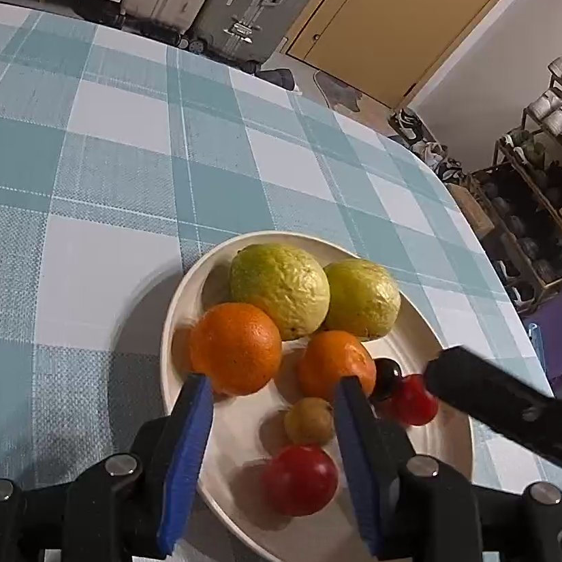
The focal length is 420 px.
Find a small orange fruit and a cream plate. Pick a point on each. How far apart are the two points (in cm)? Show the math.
Small orange fruit: pixel (235, 343), depth ≈ 16.9 cm
Cream plate: pixel (321, 546), depth ≈ 16.3 cm
Difference in the image plane ≈ 10.4 cm
Depth difference = 16.9 − 16.3 = 0.6 cm
Distance = √(difference in the image plane² + depth difference²) = √(10.4² + 0.6²) = 10.4 cm
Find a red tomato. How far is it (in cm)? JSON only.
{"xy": [303, 475], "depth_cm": 15.4}
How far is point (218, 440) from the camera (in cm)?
17.4
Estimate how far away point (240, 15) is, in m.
1.38
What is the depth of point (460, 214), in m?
0.55
